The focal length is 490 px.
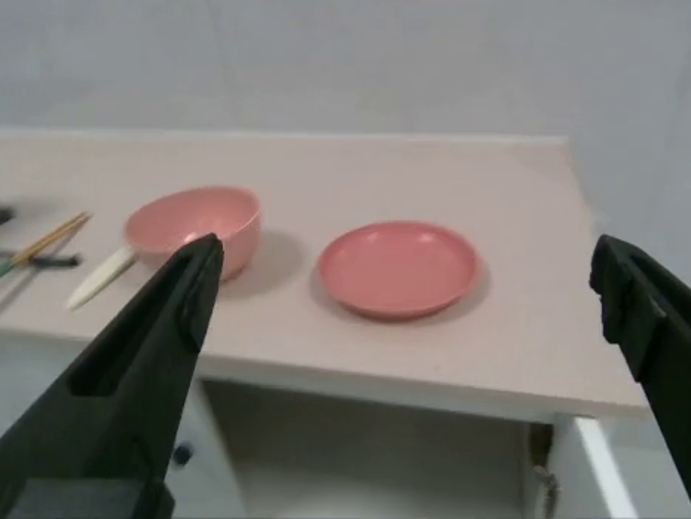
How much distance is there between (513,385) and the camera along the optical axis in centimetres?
38.1

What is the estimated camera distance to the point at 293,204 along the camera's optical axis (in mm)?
688

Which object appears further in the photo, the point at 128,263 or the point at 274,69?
the point at 274,69

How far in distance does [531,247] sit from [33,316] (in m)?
0.54

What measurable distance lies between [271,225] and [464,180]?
0.29 metres

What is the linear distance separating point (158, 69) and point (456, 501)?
0.92 m

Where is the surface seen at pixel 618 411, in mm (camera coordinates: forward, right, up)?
(352, 205, -114)

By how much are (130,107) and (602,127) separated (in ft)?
2.98

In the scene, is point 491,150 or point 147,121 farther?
point 147,121

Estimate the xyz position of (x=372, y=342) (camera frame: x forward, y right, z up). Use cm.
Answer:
(43.9, 2.4, -7.5)

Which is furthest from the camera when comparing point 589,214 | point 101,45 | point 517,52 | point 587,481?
point 101,45

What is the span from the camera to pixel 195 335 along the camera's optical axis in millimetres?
106

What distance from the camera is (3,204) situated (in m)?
0.79

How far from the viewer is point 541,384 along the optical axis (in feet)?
1.24

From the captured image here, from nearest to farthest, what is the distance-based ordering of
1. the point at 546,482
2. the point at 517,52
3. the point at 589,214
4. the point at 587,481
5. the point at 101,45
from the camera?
the point at 587,481
the point at 546,482
the point at 589,214
the point at 517,52
the point at 101,45

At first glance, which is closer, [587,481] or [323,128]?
[587,481]

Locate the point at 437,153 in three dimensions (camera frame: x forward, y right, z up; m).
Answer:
(0.808, 0.154, 0.176)

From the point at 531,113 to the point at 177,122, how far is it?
27.08 inches

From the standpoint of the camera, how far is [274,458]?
75.3cm

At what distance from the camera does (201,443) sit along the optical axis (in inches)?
22.03

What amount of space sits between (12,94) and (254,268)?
2.948 feet

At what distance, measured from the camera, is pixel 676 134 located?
2.518 feet

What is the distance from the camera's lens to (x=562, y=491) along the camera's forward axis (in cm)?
40.7
